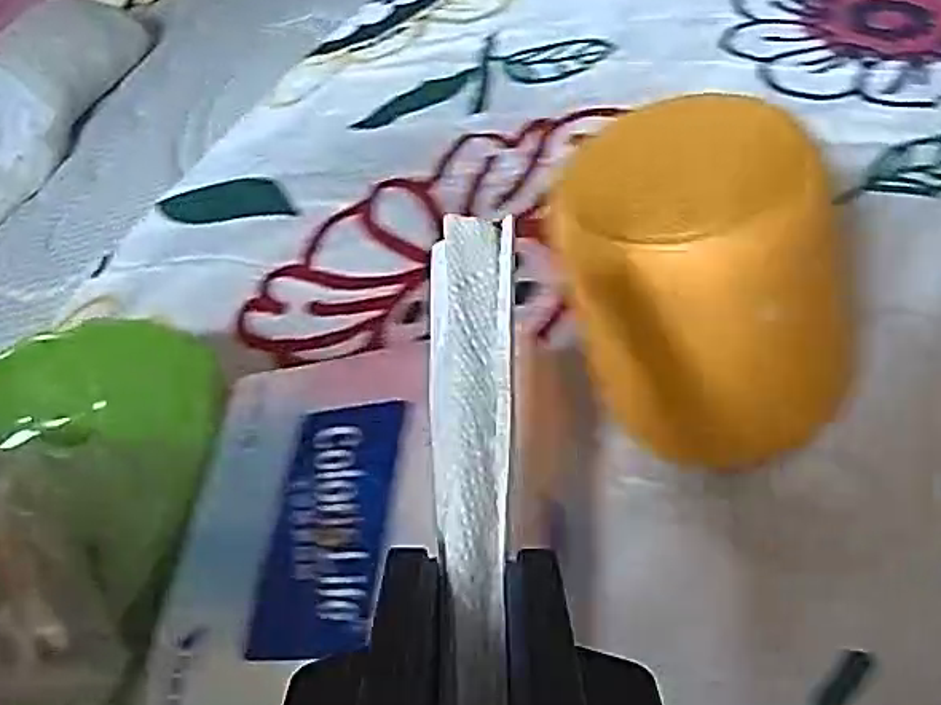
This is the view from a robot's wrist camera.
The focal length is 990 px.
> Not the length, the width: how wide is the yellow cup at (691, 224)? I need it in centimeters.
6.5 centimeters
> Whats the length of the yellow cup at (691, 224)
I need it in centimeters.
9.6 centimeters
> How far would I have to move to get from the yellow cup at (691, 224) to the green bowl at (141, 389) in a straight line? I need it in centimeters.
20.4 centimeters
